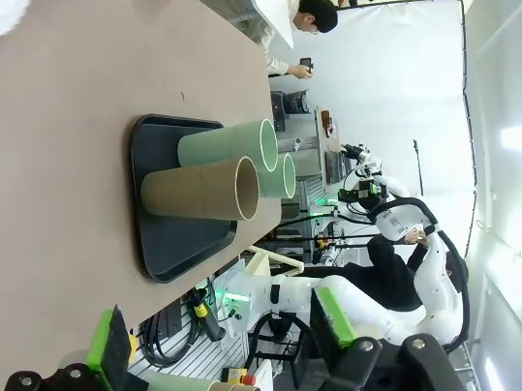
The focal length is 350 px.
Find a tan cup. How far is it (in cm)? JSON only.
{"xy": [217, 191], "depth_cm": 43.9}
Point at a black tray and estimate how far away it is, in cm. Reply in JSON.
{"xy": [173, 244], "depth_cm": 57.0}
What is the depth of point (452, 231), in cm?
278.0
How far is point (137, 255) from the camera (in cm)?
49.0
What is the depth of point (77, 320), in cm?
37.5
